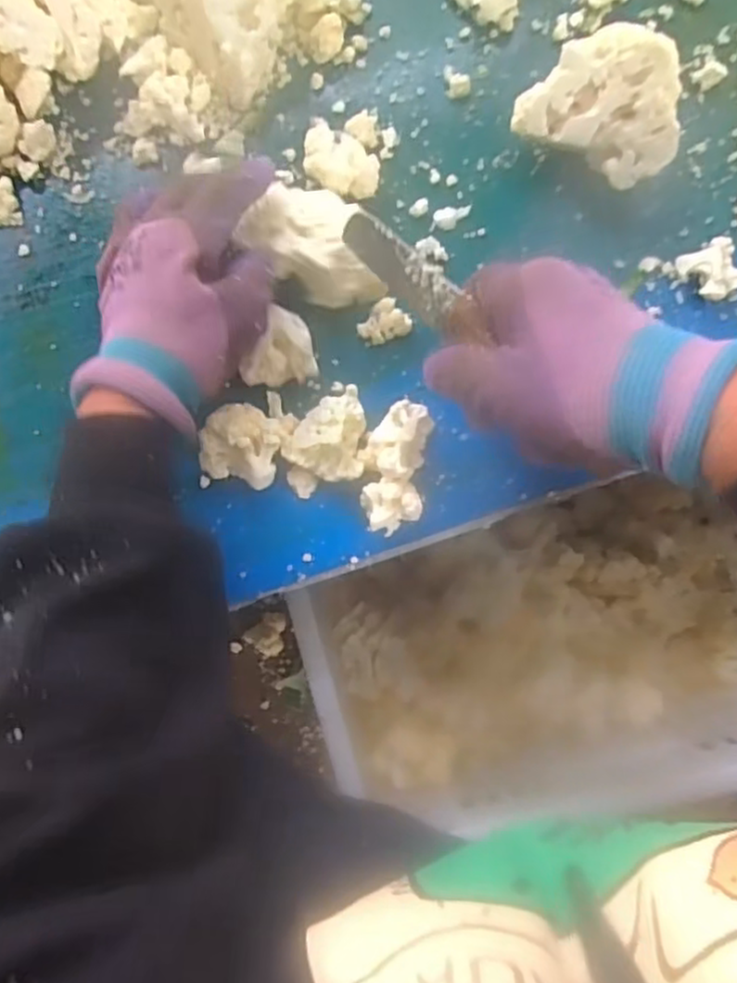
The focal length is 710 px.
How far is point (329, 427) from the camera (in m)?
0.36
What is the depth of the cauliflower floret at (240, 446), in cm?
37.9
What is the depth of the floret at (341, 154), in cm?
38.7
